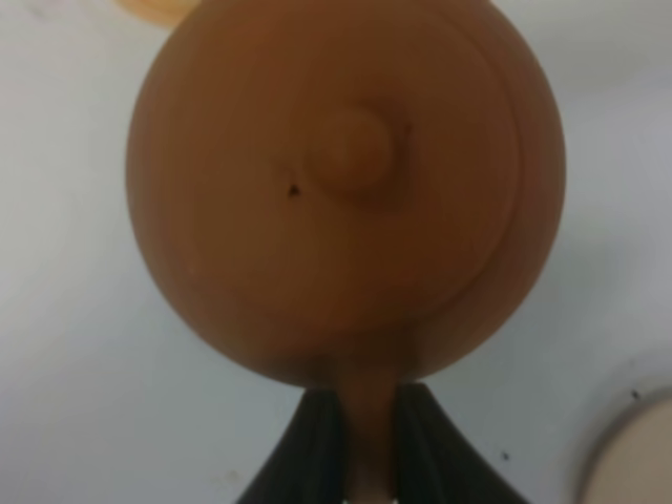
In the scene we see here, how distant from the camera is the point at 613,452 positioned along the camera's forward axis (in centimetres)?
28.7

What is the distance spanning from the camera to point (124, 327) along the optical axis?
0.245 m

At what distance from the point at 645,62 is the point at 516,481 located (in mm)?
186

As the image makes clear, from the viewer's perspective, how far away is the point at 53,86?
8.88 inches

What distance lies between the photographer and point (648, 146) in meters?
0.267

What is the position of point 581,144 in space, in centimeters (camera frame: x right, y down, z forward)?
(10.1, -4.6, 26.2)

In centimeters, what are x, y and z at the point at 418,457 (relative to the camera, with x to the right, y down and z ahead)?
(1.2, 2.8, 9.0)

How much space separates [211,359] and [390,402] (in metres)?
0.156

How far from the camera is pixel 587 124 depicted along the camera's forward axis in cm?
26.1

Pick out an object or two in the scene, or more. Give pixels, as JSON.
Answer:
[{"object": "brown teapot", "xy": [347, 179]}]

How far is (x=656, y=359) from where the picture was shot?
287 mm

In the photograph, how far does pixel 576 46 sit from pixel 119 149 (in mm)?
182

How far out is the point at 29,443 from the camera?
0.245 m

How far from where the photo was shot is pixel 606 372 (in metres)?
0.284

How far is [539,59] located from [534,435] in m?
0.160
